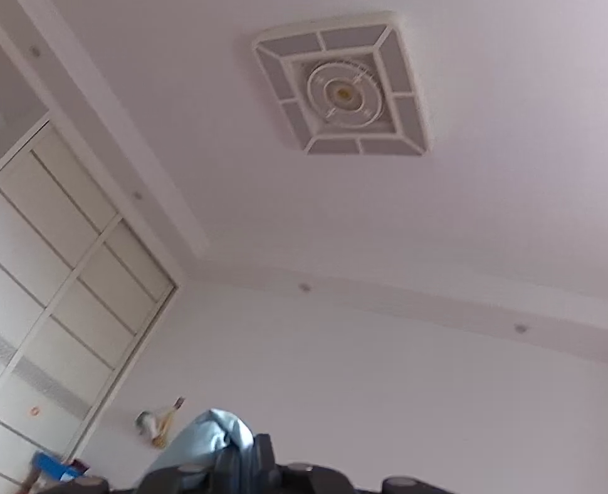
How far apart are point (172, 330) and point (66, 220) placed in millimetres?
1055

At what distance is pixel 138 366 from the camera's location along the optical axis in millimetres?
2986

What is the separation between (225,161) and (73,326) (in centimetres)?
139.4

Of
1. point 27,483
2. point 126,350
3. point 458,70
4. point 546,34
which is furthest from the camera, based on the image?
point 126,350

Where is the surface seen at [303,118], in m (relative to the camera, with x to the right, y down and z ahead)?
(0.004, -0.531, 1.904)

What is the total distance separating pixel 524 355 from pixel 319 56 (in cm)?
168.8

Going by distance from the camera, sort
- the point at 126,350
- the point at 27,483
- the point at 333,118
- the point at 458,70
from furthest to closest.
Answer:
the point at 126,350 → the point at 27,483 → the point at 333,118 → the point at 458,70

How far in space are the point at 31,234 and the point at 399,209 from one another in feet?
6.52

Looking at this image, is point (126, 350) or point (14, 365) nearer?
point (14, 365)

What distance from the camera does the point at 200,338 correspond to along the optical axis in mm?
2985

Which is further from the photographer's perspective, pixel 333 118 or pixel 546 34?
pixel 333 118

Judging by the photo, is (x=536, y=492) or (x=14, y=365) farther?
(x=14, y=365)

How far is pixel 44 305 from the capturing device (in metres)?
2.48

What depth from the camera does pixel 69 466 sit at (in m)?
2.34

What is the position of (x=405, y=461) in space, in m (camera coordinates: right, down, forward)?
(0.500, 0.983, 2.024)

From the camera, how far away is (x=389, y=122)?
172.6cm

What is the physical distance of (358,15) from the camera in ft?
4.85

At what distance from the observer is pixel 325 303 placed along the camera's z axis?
2.84 metres

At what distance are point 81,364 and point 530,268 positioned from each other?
2634 mm

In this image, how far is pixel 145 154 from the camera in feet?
8.62

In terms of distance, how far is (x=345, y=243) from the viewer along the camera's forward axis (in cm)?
251.6

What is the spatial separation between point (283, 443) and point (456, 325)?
1.10 m

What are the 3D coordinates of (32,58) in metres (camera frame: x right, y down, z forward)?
(-1.432, -1.122, 2.163)
